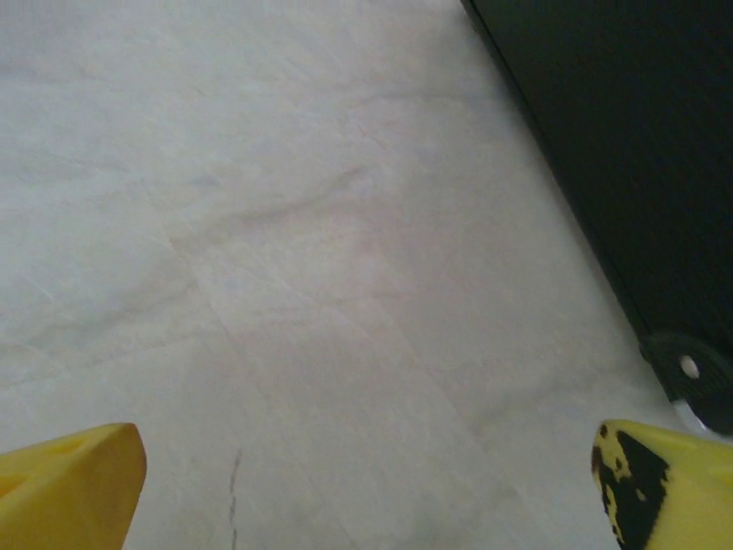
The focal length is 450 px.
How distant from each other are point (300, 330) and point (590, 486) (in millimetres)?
116

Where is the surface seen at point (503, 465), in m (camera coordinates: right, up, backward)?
(0.049, -0.066, -0.155)

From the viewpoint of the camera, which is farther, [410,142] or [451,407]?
[410,142]

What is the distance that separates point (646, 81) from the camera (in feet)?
0.509

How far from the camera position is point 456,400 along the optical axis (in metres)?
0.165

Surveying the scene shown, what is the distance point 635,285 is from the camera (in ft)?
0.566

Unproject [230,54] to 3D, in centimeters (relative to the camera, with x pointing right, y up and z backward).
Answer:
(-7.3, 12.4, -25.0)

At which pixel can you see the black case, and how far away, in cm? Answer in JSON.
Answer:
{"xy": [619, 150], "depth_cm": 17.2}

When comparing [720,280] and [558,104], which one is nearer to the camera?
[720,280]

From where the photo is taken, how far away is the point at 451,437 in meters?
0.158

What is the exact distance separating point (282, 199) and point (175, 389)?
0.092 metres

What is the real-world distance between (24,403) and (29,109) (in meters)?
0.145

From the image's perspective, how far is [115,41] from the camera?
24.4cm

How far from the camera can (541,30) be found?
8.19 inches

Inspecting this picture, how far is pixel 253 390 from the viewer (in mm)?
158

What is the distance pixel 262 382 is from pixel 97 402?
0.054 m

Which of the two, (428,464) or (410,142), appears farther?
(410,142)

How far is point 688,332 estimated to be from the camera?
0.152 meters
